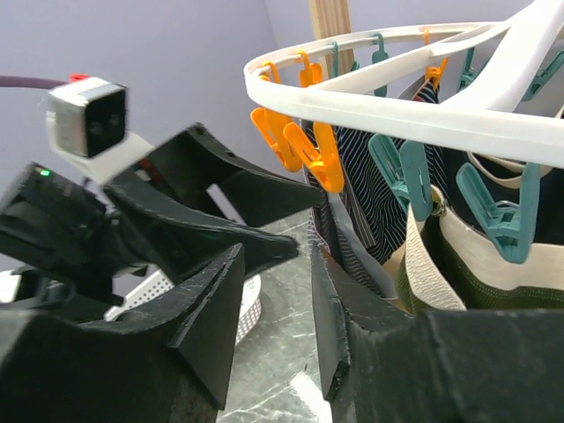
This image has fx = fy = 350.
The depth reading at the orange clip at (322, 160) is 230 mm.
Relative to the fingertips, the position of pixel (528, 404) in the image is lower.
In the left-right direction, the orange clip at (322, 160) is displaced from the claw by 27 mm to the right.
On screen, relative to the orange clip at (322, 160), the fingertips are lower.
